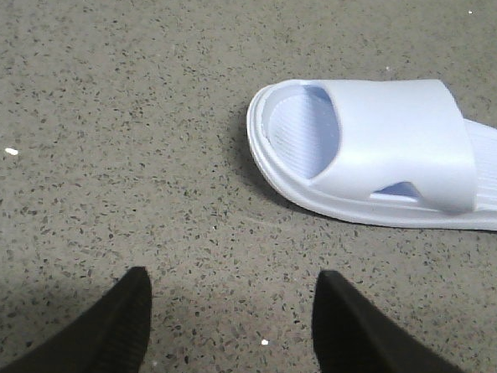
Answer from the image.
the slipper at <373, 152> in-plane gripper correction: 7.7 cm to the right and 0.6 cm up
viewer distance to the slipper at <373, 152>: 22.7 cm
